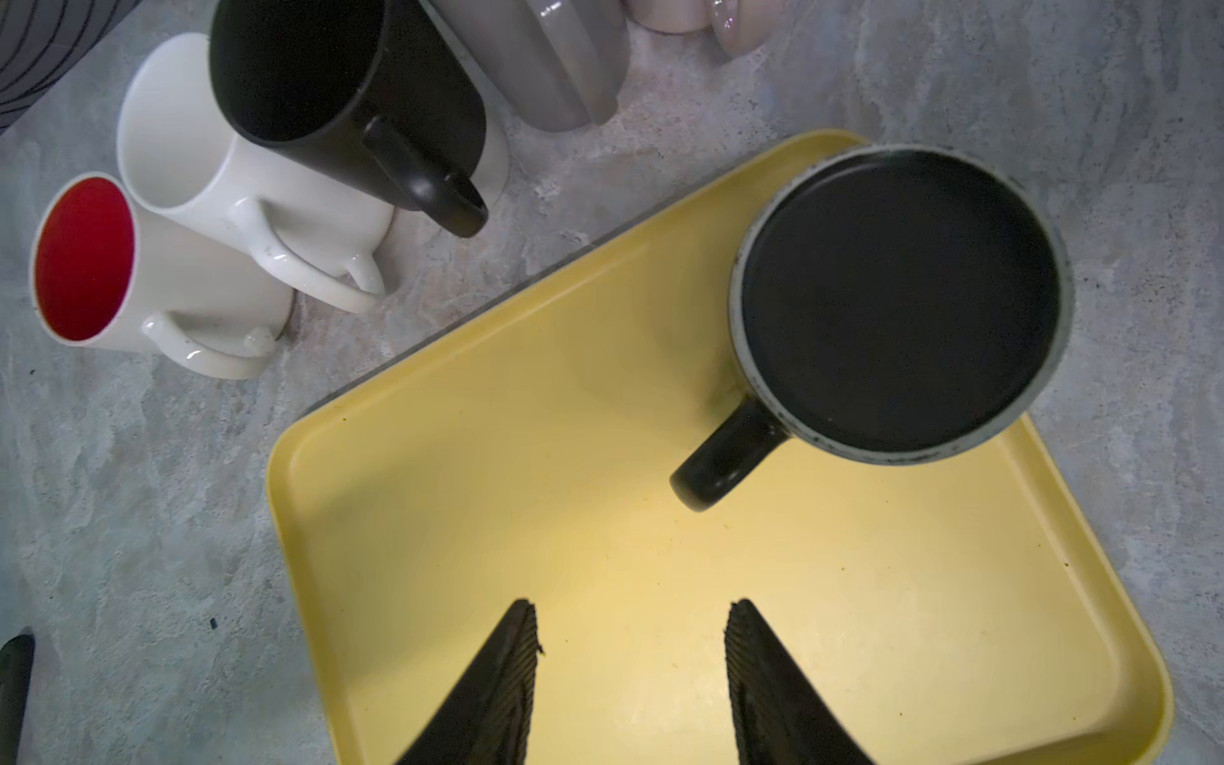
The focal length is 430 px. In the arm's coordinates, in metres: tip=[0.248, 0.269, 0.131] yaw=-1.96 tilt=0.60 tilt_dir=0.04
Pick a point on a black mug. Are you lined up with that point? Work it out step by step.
Black mug: pixel (903, 291)
Going straight down, the gripper lands at: (692, 503)
Gap right in the image ≈ 0.066 m
Gap up in the image ≈ 0.071 m
Image right, in the arm's axes = (cos(yaw), sin(yaw)) = (cos(-1.96), sin(-1.96)) = (-0.379, -0.925)
Image up, in the arm's axes = (-sin(yaw), cos(yaw)) = (0.925, -0.379)
Move = gap right · image right + gap up · image up = 0.066 · (-0.379, -0.925) + 0.071 · (0.925, -0.379) = (0.041, -0.088) m
Target = tip + move = (0.248, 0.269) + (0.041, -0.088) = (0.289, 0.181) m
Length of the move = √(0.041² + (-0.088)²) = 0.097 m
Lined up (within 0.02 m)? 0.097 ≥ 0.02, so no
